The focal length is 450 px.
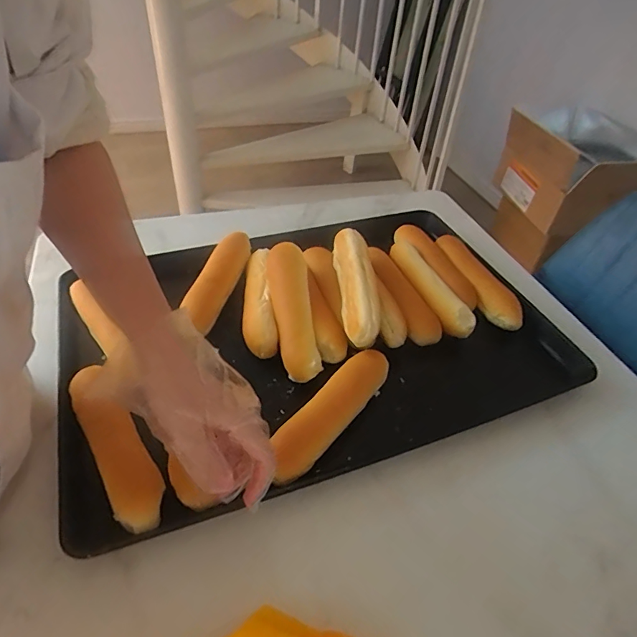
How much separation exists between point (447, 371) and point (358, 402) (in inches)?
5.51

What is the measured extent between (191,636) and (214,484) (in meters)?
0.129

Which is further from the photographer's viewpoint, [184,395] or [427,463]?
[427,463]

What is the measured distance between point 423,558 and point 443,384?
0.191 metres

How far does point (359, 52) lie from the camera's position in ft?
6.177

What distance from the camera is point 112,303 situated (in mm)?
358

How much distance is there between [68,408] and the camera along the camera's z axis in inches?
18.03

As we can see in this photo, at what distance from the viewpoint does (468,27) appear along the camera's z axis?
51.41 inches

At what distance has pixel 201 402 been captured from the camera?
32.2 centimetres

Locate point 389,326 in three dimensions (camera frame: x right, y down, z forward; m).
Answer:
(0.085, 0.010, 0.542)

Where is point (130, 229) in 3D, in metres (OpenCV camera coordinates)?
(-0.153, -0.073, 0.369)

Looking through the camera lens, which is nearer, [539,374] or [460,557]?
[460,557]

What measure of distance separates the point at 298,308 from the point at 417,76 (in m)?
1.500

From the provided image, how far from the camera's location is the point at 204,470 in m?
0.329

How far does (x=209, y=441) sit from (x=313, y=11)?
2.146 m

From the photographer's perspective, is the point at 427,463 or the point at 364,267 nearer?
the point at 427,463

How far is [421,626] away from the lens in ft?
1.247

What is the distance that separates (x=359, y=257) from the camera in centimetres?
56.9

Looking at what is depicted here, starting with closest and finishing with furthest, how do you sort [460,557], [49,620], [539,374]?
1. [49,620]
2. [460,557]
3. [539,374]

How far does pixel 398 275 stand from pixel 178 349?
14.97 inches

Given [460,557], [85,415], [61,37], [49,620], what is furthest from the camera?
[85,415]

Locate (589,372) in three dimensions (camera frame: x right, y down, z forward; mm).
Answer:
(313, 63, 523)

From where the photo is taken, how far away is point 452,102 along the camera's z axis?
1.478 metres
